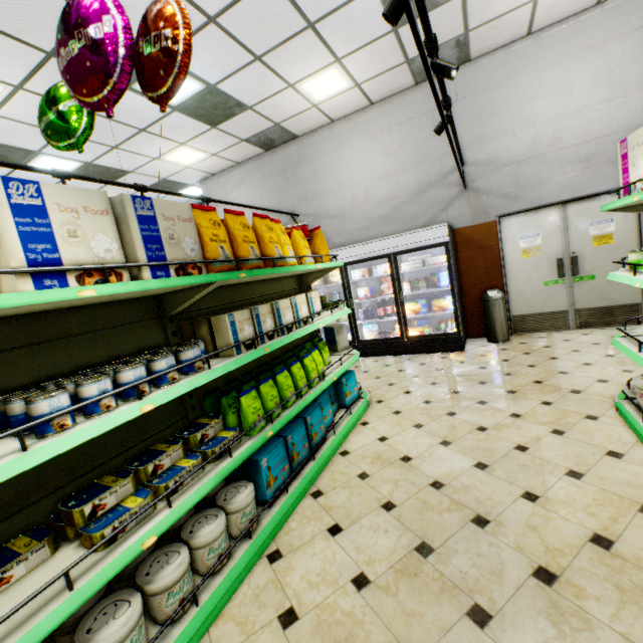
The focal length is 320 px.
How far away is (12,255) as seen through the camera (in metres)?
1.25

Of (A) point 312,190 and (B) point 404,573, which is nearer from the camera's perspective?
(B) point 404,573

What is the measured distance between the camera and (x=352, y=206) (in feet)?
23.4

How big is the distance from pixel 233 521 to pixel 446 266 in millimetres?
5659

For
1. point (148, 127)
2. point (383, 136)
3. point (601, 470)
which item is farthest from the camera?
point (383, 136)

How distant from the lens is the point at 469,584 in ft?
5.74

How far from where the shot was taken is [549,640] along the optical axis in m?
1.44

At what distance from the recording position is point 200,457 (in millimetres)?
1971

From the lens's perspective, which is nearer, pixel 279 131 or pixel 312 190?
pixel 279 131

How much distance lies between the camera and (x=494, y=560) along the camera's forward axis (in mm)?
1855

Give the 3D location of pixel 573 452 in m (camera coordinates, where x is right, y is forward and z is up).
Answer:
(2.06, 2.63, -1.07)

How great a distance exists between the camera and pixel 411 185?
6.50m

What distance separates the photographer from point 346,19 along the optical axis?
420 cm

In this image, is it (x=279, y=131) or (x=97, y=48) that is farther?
(x=279, y=131)

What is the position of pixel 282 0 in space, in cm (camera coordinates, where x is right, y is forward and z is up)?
(-45, 374, 374)

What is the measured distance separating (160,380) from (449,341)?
527cm

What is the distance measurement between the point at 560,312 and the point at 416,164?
3.90 meters

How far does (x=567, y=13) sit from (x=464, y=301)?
466cm

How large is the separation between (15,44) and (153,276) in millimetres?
4302

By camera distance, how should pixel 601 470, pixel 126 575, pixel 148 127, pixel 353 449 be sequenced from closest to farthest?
pixel 126 575 < pixel 601 470 < pixel 353 449 < pixel 148 127

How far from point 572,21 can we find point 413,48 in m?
2.50

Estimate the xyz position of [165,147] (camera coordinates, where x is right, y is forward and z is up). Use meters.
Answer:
(-3.21, 6.61, 3.59)

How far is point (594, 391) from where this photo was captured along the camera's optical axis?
139 inches
